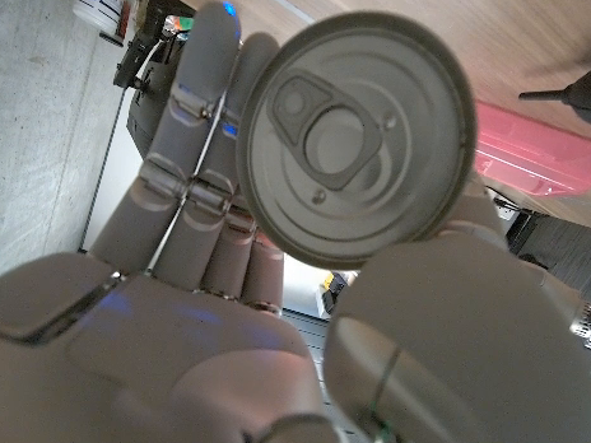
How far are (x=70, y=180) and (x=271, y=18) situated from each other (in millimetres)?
1686

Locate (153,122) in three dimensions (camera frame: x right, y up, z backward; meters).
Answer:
(-0.439, 0.279, -0.834)

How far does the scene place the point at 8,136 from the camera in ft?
2.817

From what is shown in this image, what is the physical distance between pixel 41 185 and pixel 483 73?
5.370ft

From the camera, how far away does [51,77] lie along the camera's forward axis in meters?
1.006

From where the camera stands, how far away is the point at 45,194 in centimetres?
127.2

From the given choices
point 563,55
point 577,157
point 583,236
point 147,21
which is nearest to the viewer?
point 563,55

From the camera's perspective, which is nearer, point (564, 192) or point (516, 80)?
point (516, 80)

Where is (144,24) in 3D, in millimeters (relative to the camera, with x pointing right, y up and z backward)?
(-399, 478, -719)

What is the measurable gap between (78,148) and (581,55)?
1.940m

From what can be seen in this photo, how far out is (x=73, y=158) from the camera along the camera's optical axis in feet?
4.850

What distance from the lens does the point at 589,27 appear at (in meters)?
0.235

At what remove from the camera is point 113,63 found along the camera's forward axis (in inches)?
64.27

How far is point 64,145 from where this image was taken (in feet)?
4.320

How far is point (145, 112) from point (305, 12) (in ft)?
2.369

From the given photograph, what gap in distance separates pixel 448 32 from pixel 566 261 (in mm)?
2097

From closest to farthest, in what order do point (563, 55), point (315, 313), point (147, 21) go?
point (563, 55) → point (147, 21) → point (315, 313)

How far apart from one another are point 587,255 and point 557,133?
188.8 cm

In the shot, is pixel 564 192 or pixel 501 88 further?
pixel 564 192

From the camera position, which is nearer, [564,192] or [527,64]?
[527,64]

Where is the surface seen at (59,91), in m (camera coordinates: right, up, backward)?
(-0.982, 0.500, -1.092)

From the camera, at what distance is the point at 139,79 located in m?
0.921

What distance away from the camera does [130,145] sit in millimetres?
2158
